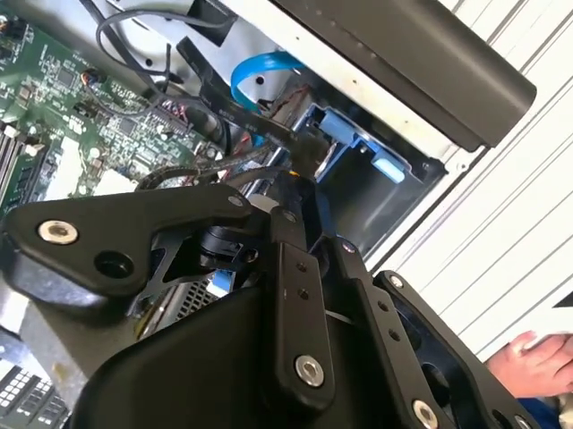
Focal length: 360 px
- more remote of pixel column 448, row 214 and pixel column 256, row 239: Pixel column 448, row 214.
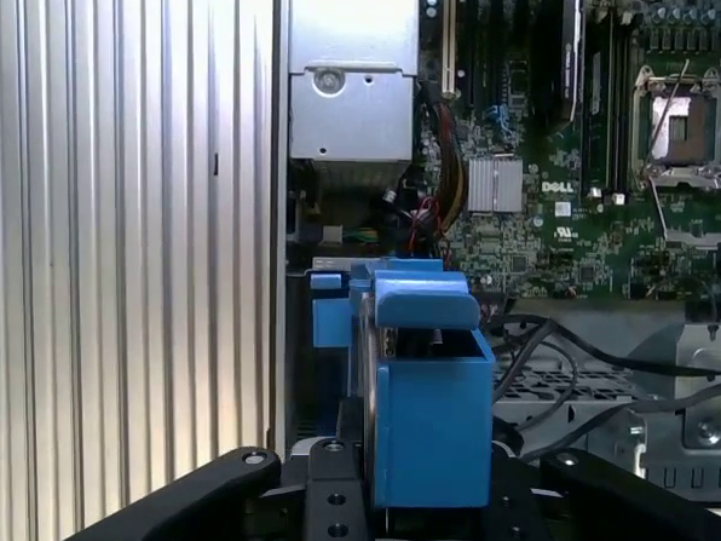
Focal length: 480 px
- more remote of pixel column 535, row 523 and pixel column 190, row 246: Pixel column 190, row 246.
